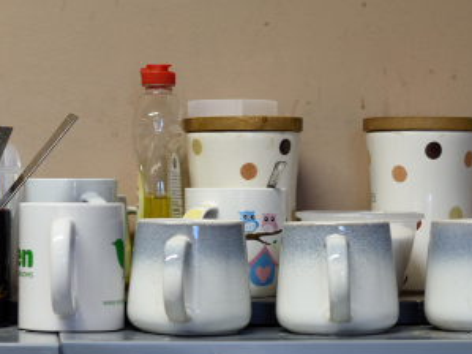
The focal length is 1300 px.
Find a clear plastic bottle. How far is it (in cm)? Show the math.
Location: (158, 144)
Edges: (157, 65), (160, 215)
Apparent span = sqrt((160 - 157)^2 + (215 - 65)^2) = 150 px
Physical span ≈ 13.1 cm
Distance = focal length * physical span / apparent span = 1300 * 13.1 / 150 = 113.5 cm
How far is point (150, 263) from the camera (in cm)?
96.0
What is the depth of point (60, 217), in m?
0.960
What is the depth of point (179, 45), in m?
1.193
